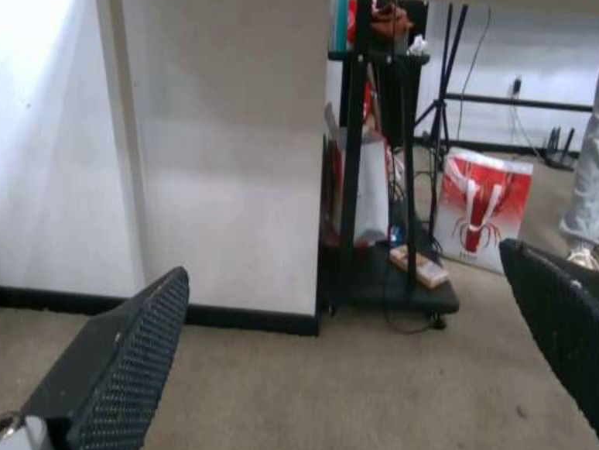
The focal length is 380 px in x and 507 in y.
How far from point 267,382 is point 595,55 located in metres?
3.075

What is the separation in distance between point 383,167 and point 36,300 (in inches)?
40.83

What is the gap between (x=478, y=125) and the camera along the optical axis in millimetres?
2869

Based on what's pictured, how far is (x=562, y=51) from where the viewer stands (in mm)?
2671

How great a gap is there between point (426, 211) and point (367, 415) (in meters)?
1.010

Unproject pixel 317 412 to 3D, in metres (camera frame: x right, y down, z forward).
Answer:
(0.042, 0.317, 0.838)

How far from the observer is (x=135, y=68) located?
0.866 metres

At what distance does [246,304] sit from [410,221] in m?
0.489

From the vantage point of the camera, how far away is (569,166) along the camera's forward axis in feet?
8.713

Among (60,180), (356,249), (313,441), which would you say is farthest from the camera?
(356,249)

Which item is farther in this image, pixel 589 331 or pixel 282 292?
pixel 282 292

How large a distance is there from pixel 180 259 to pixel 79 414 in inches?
38.16

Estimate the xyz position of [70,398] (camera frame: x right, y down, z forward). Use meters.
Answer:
(-0.042, 0.024, 0.069)

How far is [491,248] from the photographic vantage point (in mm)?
1356

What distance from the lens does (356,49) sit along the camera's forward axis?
3.103 feet

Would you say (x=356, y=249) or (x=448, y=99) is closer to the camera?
(x=356, y=249)

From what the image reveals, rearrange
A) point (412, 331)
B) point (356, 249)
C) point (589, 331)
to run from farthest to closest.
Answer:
point (356, 249) > point (412, 331) > point (589, 331)

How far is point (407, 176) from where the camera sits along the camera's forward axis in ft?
3.462

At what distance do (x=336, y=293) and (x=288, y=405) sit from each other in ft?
1.010

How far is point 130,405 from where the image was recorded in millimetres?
82

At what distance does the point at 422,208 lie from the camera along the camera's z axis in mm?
1697

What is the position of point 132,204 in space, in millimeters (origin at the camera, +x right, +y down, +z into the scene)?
(-374, -34, 855)
